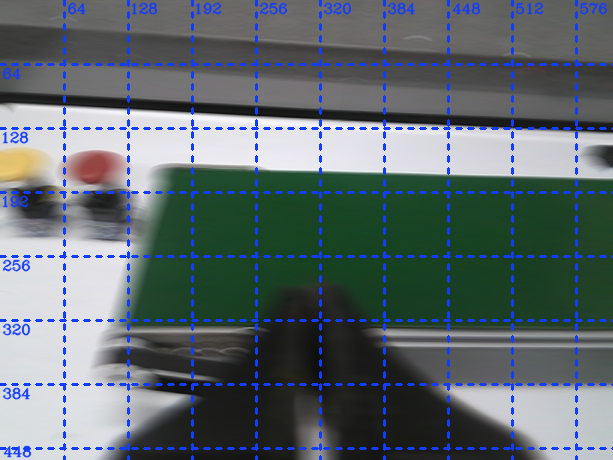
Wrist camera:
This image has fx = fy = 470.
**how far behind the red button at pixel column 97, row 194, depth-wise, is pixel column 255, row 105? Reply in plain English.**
It's 19.5 centimetres deeper.

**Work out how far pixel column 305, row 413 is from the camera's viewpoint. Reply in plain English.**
7.6 centimetres.

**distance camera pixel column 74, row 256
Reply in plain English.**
Around 40.5 centimetres.

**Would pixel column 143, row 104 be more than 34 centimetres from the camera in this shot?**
yes

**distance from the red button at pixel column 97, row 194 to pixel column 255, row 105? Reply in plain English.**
I get 24.9 centimetres.

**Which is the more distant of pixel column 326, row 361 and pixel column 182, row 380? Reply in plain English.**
Pixel column 182, row 380 sits farther back.

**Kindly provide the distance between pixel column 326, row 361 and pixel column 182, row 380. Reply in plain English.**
Estimated: 22.4 centimetres.

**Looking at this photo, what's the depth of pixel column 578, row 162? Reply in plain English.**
The depth is 54.8 centimetres.

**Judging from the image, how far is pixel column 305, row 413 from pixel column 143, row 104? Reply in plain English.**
I get 56.0 centimetres.

